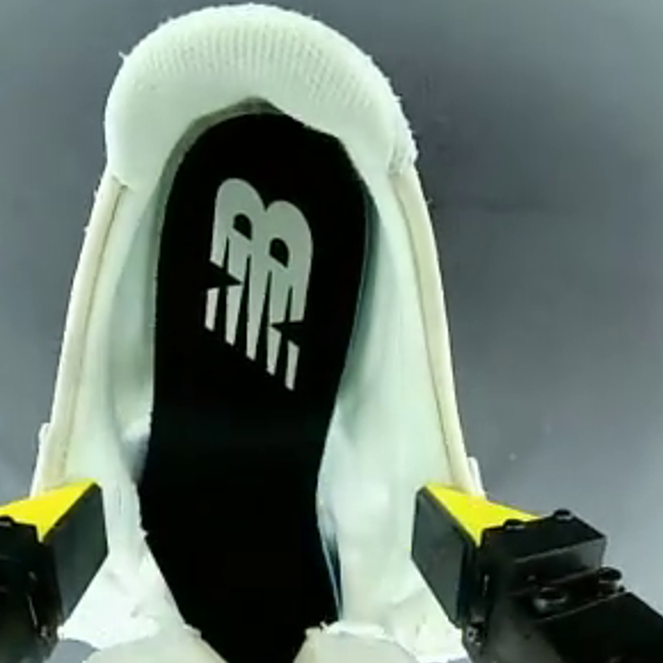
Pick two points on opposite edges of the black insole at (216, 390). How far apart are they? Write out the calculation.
True span ≈ 5.4 cm
Opposite edges: (153, 385), (333, 400)
Span in pixels = sqrt((333 - 153)^2 + (400 - 385)^2) = 181 px
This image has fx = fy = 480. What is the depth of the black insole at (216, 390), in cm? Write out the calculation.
Depth = focal length * true span / span in pixels = 480 * 5.4 / 181 = 14.3 cm
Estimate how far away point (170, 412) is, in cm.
14.2
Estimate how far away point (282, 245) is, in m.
0.132
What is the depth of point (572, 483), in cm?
18.5
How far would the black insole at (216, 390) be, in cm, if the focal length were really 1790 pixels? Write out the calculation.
Depth = focal length * true span / span in pixels = 1790 * 5.4 / 181 = 53.4 cm
